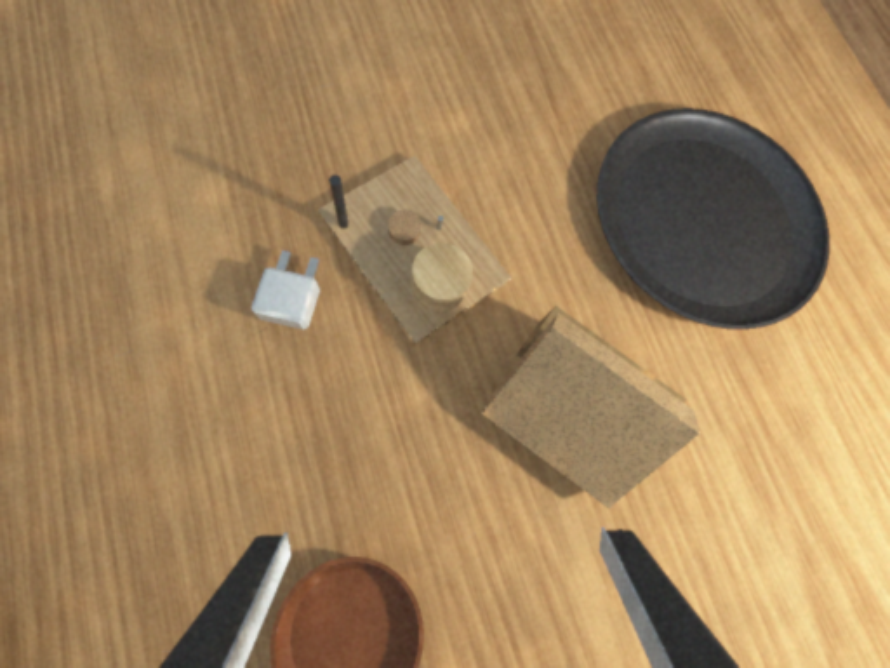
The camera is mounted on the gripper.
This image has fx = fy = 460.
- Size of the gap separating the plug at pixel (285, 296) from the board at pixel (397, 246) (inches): 0.9
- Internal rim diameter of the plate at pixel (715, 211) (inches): 8.2
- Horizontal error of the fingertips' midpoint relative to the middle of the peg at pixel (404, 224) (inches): 7.8
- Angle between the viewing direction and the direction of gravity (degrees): 17
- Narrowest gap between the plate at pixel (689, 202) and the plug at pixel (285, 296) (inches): 9.2
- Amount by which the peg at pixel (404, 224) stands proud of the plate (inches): 0.4
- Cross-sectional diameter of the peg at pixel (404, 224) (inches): 1.0
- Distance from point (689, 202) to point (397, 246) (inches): 10.6
